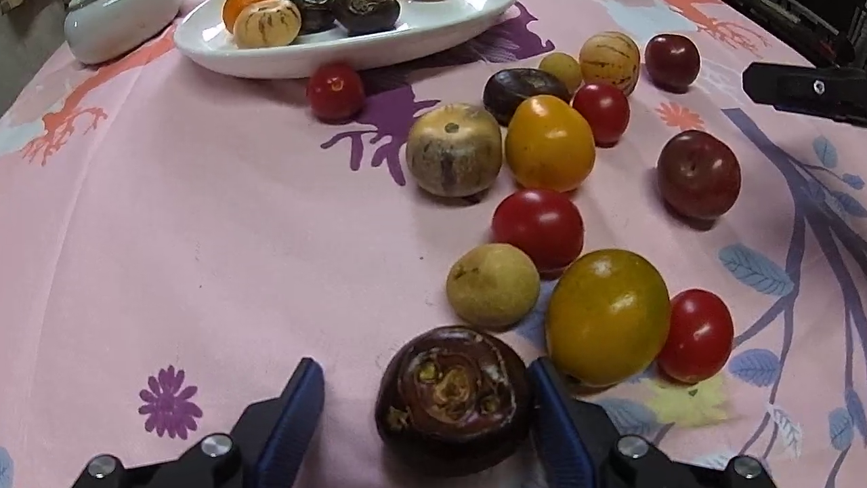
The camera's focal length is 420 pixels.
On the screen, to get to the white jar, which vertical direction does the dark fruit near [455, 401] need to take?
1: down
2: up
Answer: 2
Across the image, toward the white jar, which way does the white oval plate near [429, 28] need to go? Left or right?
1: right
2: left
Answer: 2
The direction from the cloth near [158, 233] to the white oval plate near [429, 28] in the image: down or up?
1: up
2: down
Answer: 1
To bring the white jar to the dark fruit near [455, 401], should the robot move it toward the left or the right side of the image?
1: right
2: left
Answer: 1
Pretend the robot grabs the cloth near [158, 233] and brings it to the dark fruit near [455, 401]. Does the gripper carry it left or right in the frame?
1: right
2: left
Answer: 1
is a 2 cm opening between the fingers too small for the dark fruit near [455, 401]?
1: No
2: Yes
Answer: 2
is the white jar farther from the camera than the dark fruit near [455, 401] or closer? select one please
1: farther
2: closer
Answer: 1
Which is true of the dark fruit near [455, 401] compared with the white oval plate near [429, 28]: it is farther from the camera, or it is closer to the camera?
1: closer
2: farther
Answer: 1
